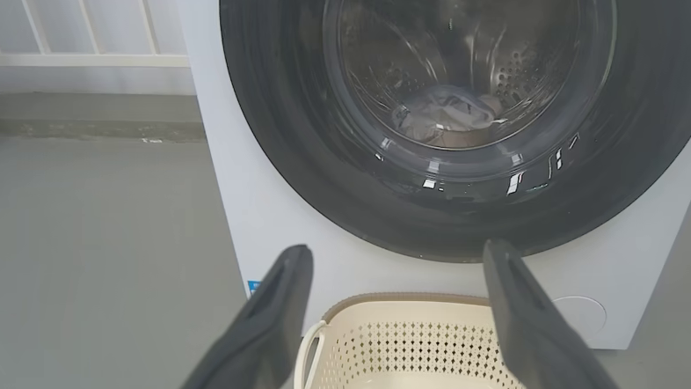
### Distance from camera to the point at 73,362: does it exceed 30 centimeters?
Yes

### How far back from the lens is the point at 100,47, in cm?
About 134.8 centimeters

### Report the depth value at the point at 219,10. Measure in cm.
About 43.1 centimeters

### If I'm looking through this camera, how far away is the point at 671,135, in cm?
About 36.7 centimeters

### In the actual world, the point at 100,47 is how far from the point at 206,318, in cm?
About 101.9 centimeters

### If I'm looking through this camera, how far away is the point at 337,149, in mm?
About 476 millimeters

